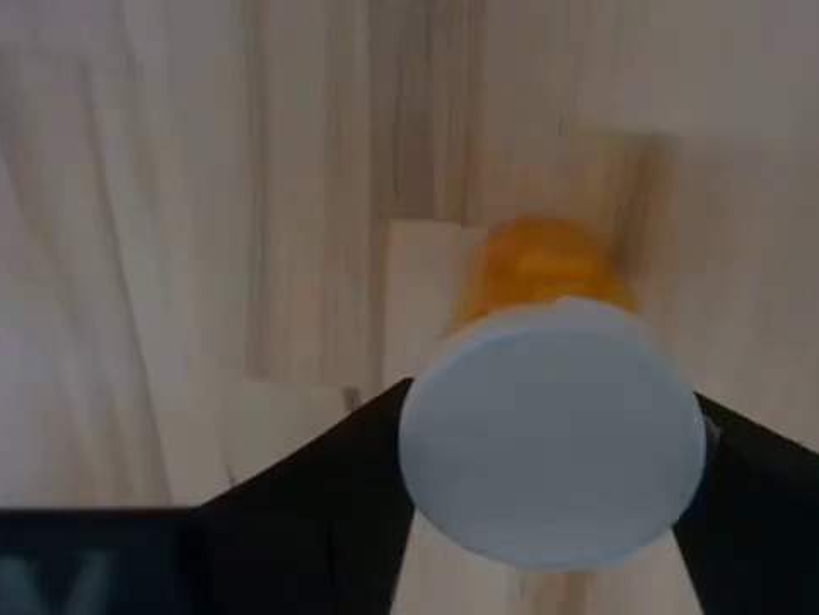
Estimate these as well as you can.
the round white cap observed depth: 8 cm
